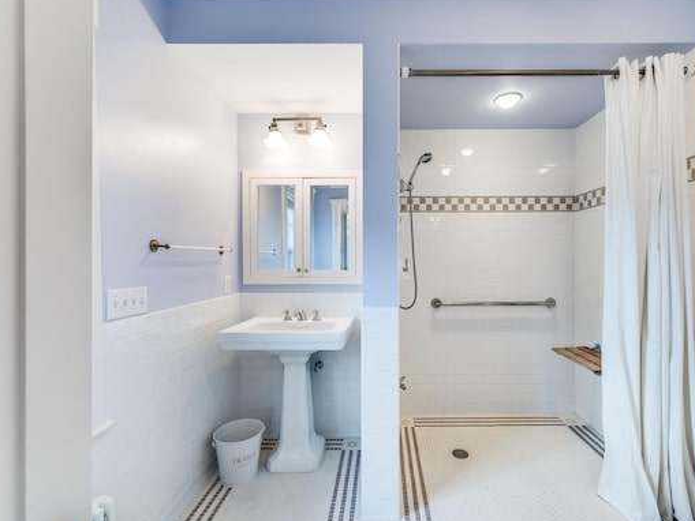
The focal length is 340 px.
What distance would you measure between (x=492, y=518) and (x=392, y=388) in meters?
0.77

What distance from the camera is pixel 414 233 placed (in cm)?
258

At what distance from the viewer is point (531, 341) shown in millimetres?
2472

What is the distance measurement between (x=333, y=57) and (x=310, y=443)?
2.13 metres

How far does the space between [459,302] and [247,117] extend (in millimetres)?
2002

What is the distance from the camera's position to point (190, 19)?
1.69 m

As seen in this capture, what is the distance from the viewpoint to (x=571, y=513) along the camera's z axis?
5.00 ft

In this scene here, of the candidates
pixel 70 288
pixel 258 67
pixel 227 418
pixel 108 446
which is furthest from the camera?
pixel 227 418

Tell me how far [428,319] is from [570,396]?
123 cm

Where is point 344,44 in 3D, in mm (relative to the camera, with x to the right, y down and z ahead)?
(-3, -1009, 1606)

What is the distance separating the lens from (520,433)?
7.33 ft

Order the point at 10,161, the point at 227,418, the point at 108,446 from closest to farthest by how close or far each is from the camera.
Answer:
the point at 10,161 → the point at 108,446 → the point at 227,418

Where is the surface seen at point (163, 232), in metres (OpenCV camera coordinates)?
(-0.83, -0.13, 1.65)

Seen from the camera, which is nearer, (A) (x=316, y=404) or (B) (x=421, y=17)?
(B) (x=421, y=17)

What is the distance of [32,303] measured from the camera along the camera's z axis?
1.48 feet

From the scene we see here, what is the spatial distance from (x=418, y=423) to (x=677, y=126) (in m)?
2.30

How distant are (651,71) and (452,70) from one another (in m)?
0.91

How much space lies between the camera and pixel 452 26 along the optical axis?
1554 millimetres

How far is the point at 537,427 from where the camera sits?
229 centimetres

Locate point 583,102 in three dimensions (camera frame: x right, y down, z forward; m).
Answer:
(1.50, -1.00, 2.03)

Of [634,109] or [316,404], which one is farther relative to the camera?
[316,404]

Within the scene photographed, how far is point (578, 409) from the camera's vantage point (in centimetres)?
241
